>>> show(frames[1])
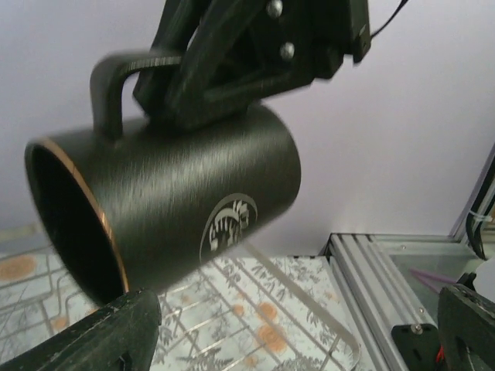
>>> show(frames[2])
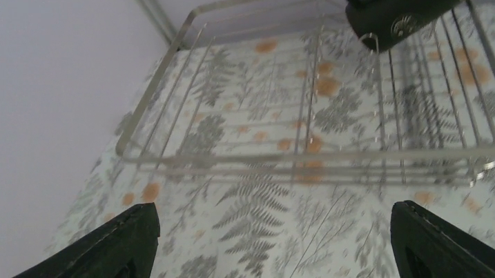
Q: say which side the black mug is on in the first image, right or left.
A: Left
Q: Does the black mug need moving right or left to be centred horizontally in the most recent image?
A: Left
